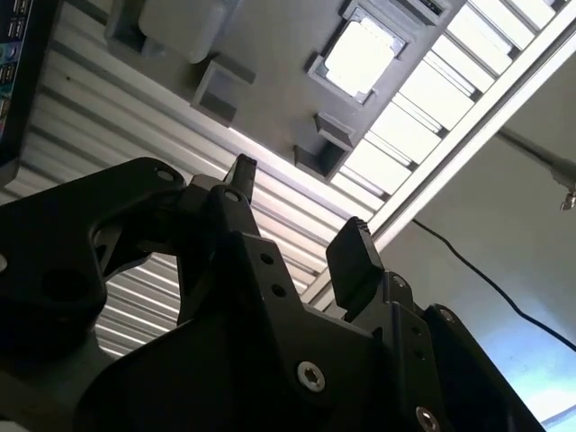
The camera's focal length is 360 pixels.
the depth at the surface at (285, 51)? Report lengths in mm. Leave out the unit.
279

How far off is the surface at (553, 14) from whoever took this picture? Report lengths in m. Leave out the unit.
0.274

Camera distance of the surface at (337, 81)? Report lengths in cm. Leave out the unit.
28.0

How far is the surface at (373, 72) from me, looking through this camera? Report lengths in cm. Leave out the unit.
27.4

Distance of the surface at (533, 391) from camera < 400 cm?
yes

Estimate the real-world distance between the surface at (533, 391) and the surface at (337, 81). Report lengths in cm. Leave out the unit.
246.8

